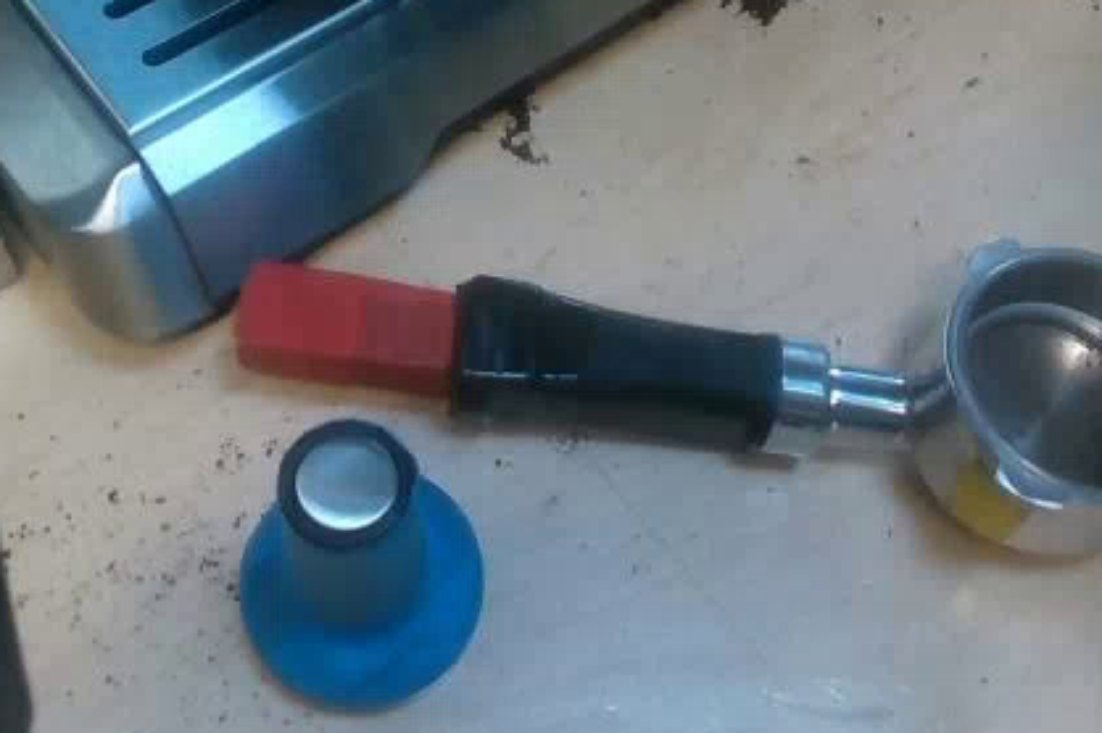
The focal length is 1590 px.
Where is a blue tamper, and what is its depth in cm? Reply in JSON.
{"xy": [362, 568], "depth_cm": 29.0}
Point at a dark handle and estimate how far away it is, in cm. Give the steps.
Position in the image: (541, 357)
Edges: (460, 341), (776, 387)
Size in pixels = sqrt((776 - 460)^2 + (387 - 341)^2) = 319 px
True size ≈ 6.9 cm
Distance = focal length * true size / size in pixels = 1590 * 6.9 / 319 = 34.4 cm
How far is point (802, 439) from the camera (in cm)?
35.0
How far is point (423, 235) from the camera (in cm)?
38.8
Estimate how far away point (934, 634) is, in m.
0.345
